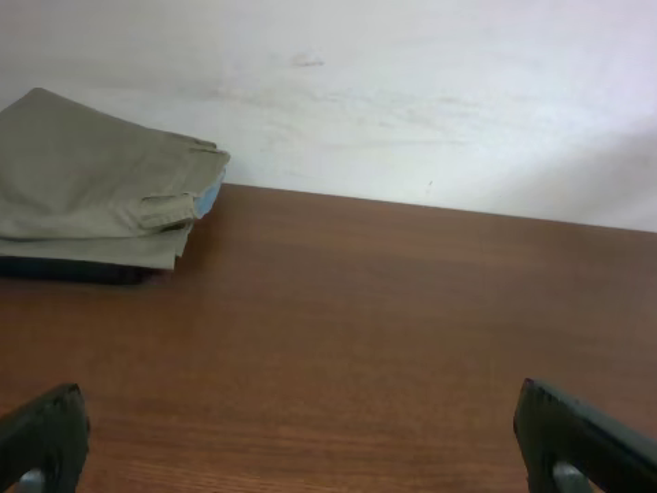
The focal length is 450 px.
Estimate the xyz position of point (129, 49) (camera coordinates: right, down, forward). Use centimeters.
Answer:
(-25.2, -24.9, 54.7)

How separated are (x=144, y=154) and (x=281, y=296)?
0.891 ft

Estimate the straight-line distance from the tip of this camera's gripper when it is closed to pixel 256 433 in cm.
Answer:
21.1

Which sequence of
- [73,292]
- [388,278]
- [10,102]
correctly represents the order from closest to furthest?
1. [73,292]
2. [388,278]
3. [10,102]

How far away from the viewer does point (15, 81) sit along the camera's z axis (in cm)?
57.0

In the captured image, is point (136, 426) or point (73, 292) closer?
point (136, 426)

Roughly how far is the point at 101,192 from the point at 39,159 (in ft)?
0.349

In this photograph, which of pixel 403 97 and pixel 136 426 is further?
pixel 403 97

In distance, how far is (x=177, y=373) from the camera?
12.49 inches

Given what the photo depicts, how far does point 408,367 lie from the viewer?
35.4cm

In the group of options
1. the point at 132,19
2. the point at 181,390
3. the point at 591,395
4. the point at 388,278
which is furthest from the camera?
the point at 132,19

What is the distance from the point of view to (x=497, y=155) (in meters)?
0.603

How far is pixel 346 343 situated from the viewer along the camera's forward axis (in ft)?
1.215

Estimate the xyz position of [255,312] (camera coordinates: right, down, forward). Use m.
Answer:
(-0.065, 0.058, 0.389)

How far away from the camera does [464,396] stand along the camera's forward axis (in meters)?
0.334

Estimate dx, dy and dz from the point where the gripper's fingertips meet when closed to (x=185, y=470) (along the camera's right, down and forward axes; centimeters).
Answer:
(-7.8, 9.7, 16.0)

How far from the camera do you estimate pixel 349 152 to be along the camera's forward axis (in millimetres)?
606

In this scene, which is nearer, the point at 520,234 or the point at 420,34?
the point at 420,34

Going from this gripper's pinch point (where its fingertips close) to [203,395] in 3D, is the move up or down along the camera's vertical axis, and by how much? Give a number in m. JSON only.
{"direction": "down", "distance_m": 0.069}

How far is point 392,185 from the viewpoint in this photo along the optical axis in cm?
62.7

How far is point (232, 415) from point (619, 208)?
1.983ft

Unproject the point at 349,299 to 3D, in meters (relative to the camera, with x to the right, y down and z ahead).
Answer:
(0.019, 0.050, 0.423)

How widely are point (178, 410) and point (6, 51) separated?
549 mm

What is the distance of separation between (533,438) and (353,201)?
1.766 feet

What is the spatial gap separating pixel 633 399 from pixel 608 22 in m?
0.421

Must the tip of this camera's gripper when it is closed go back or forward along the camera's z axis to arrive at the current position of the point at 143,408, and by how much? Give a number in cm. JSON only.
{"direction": "forward", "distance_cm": 19.3}

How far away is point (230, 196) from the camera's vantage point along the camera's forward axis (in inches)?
23.33
